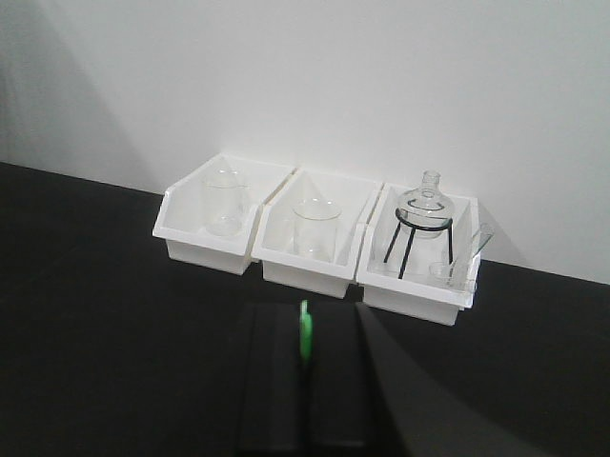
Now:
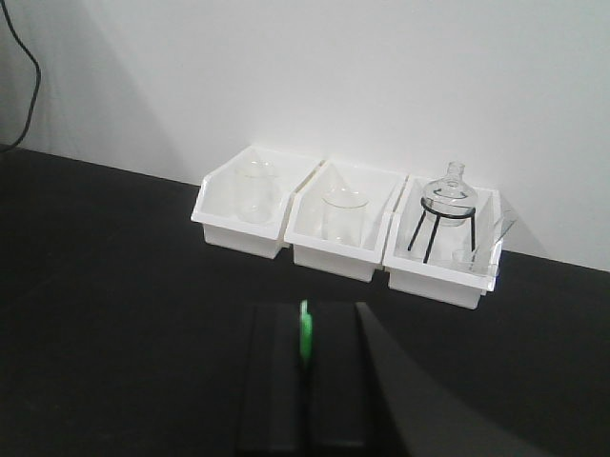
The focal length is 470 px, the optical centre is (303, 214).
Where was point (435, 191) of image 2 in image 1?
[409, 202]
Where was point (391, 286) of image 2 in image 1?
[365, 302]
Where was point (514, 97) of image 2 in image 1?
[491, 102]
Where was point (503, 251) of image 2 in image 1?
[482, 261]
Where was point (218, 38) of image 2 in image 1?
[181, 40]
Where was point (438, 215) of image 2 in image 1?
[414, 227]
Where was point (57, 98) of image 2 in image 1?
[13, 104]
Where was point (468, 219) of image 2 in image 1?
[445, 231]
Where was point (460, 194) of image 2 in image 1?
[436, 205]
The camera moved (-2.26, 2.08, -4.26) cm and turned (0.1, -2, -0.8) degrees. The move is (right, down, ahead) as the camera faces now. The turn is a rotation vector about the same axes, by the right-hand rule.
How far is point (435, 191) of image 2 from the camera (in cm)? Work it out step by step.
Match in image 1: (409, 202)
Lens distortion: small
Corrected for the turn = (409, 202) rotated by (-0.1, 2, 0.8) degrees = (427, 204)
Disparity in y = 204 - 191 = 13 px
Pixels from centre = 204 - 214 = -10 px
Depth = (focal length * move down - pixels from centre * move ahead) / disparity = (470 * 2.08 - (-10) * (-4.26)) / 13 = (977.6 - 42.6) / 13 = 935 / 13 = 71.9 cm
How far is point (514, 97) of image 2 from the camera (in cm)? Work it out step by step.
Match in image 1: (491, 102)
Lens distortion: small
Corrected for the turn = (491, 102) rotated by (-0.1, 2, 0.8) degrees = (512, 104)
Disparity in y = 104 - 97 = 7 px, too small to triangulate
Depth ≈ 76.1 cm
